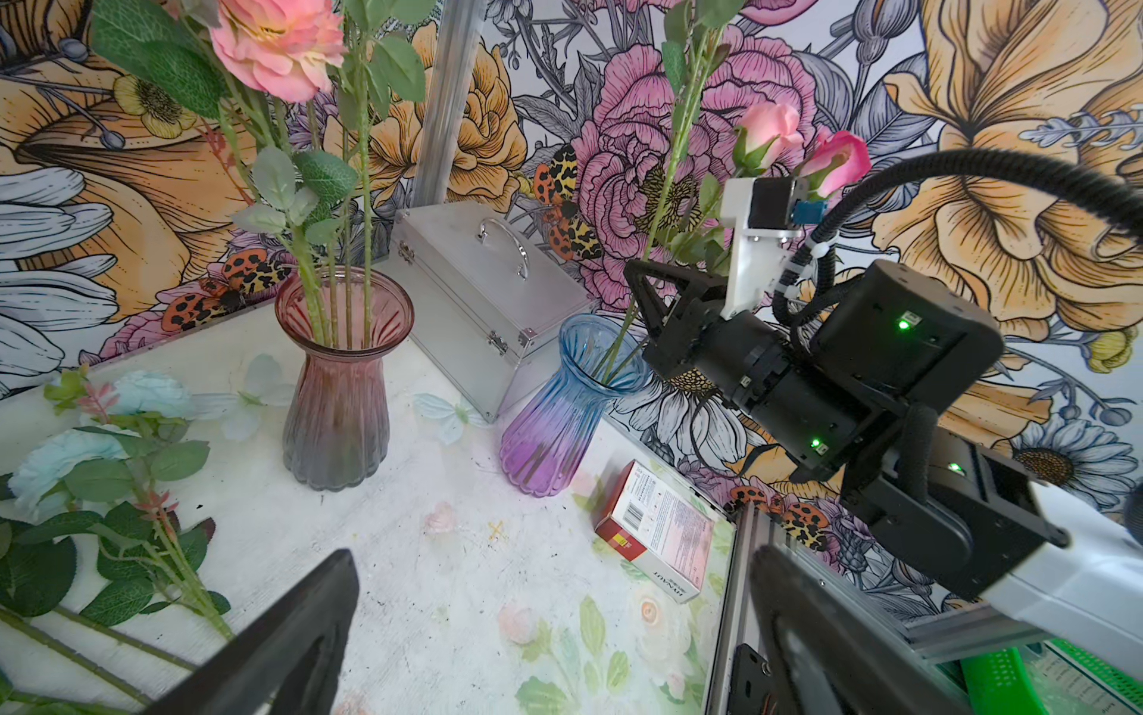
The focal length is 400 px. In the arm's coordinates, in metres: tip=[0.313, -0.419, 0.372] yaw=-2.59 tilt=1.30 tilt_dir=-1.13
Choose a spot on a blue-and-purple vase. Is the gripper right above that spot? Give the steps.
Blue-and-purple vase: at (559, 402)
Where the gripper would land: below the image
Offset right in the image ≈ 0.094 m
Offset up in the image ≈ 0.244 m
Image right, in the arm's axes = (cos(yaw), sin(yaw)) = (cos(-2.59), sin(-2.59)) = (-0.852, -0.524)
Image up, in the arm's axes = (-sin(yaw), cos(yaw)) = (0.524, -0.852)
Move = offset right × image right + offset up × image up = 0.094 × (-0.852, -0.524) + 0.244 × (0.524, -0.852) = (0.048, -0.257) m
Goal = tip + move = (0.313, -0.419) + (0.048, -0.257) = (0.361, -0.676) m
Distance to move = √(0.048² + (-0.257)²) = 0.261 m
Lined up (within 0.02 m)? 0.261 ≥ 0.02, so no
